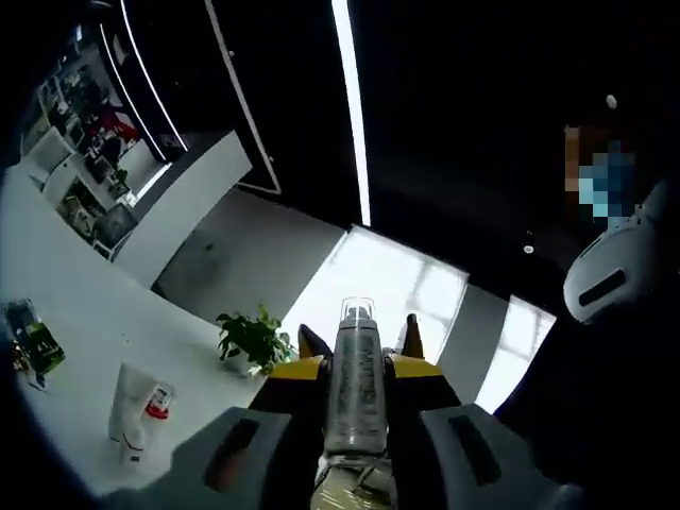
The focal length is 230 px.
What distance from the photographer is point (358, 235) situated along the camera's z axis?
310.1 cm

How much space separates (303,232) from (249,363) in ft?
7.97

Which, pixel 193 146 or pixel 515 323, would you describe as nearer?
pixel 515 323

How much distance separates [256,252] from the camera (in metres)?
3.03

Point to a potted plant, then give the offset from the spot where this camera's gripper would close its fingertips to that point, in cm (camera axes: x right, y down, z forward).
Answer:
(253, 338), offset (-41.7, 33.5, 80.1)

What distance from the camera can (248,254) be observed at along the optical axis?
9.919ft

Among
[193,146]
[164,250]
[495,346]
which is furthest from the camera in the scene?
[193,146]

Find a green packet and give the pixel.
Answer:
(32, 340)

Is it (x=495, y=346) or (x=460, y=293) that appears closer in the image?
(x=495, y=346)

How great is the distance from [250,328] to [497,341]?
8.486 ft

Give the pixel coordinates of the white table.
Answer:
[74, 319]

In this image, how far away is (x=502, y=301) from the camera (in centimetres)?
228.5

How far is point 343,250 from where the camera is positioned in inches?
118.41

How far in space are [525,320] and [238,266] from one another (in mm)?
3970

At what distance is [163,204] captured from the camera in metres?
2.02

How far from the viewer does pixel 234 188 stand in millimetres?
3891

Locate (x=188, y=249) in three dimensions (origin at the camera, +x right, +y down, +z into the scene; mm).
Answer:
(-2631, -99, 3133)

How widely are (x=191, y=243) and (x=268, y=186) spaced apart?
65.87 inches

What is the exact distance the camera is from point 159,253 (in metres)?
2.19

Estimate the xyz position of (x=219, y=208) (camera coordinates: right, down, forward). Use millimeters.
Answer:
(-2292, -849, 3605)

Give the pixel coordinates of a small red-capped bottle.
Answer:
(157, 407)

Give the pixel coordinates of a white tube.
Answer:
(130, 409)

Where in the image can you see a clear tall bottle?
(357, 409)
